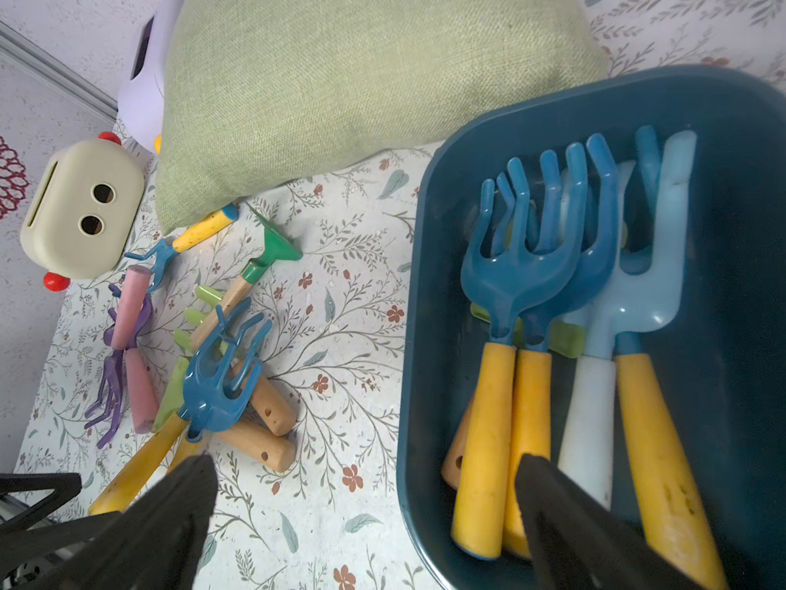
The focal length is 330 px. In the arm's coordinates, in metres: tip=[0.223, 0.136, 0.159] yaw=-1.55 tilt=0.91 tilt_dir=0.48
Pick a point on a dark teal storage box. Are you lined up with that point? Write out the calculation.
Dark teal storage box: at (743, 355)
Going straight down, the gripper lands at: (463, 444)
Gap right in the image ≈ 0.132 m
Gap up in the image ≈ 0.041 m
Image right, in the arm's axes = (cos(yaw), sin(yaw)) = (cos(-1.55), sin(-1.55)) = (0.021, -1.000)
Image up, in the arm's axes = (-sin(yaw), cos(yaw)) = (1.000, 0.021)
Move = gap right * image right + gap up * image up = 0.132 * (0.021, -1.000) + 0.041 * (1.000, 0.021) = (0.044, -0.131) m
New position = tip + move = (0.223, 0.136) + (0.044, -0.131) = (0.267, 0.005) m
Length of the move = sqrt(0.044^2 + (-0.131)^2) = 0.138 m
Lined up (within 0.02 m)? 0.138 >= 0.02, so no
